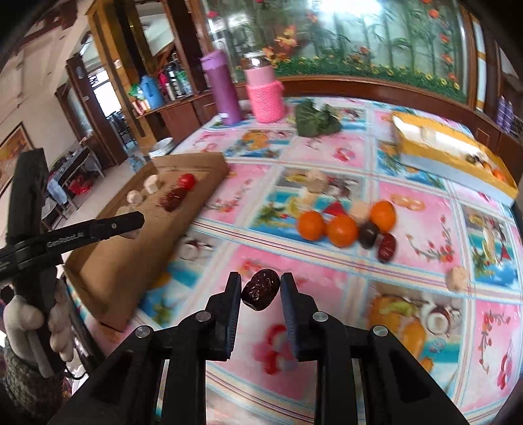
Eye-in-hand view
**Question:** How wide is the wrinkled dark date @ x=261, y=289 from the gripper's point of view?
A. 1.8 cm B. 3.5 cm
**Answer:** A. 1.8 cm

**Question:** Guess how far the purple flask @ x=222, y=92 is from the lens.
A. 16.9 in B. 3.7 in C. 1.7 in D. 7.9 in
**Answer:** A. 16.9 in

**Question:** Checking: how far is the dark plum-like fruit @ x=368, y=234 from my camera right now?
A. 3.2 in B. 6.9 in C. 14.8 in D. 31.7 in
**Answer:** B. 6.9 in

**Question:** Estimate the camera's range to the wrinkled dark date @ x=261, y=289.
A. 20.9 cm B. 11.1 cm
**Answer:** B. 11.1 cm

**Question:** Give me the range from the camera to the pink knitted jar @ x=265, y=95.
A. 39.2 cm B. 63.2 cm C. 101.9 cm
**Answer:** A. 39.2 cm

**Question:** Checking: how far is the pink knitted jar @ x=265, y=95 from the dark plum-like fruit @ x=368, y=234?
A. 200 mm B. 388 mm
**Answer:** B. 388 mm

